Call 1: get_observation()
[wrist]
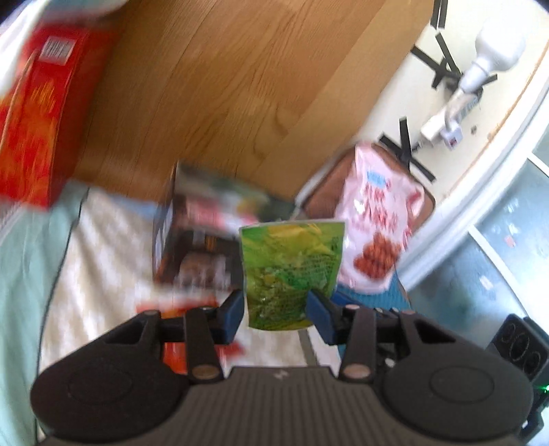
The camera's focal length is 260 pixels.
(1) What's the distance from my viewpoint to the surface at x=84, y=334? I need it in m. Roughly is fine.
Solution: 0.15 m
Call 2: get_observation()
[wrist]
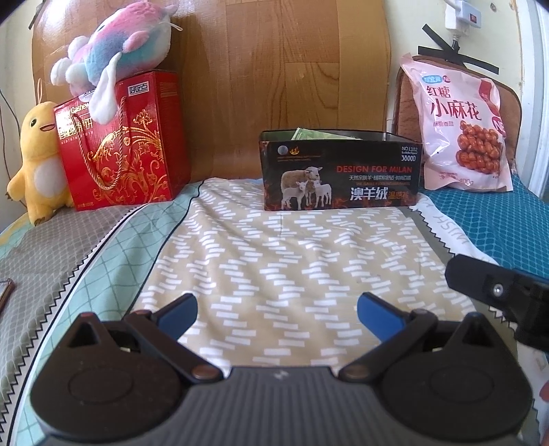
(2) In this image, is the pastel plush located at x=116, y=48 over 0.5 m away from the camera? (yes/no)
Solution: no
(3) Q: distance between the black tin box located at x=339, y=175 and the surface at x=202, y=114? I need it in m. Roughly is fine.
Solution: 0.27 m
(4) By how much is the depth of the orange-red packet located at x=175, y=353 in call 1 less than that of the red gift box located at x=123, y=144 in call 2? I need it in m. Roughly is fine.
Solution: 0.12 m
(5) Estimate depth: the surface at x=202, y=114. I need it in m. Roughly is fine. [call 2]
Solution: 0.39 m
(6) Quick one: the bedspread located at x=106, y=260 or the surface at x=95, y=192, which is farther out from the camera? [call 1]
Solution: the surface at x=95, y=192
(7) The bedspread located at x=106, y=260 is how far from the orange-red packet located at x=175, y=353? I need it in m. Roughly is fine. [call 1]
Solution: 0.12 m
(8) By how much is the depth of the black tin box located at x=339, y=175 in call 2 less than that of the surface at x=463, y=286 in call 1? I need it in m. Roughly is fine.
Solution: 0.24 m
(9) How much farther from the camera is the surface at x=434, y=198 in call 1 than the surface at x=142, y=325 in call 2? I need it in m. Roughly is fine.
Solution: 0.50 m
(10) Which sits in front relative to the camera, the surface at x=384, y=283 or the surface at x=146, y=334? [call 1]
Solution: the surface at x=146, y=334
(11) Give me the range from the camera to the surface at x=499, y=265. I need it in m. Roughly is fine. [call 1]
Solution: 0.44 m
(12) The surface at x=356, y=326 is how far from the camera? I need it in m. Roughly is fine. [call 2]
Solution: 0.16 m
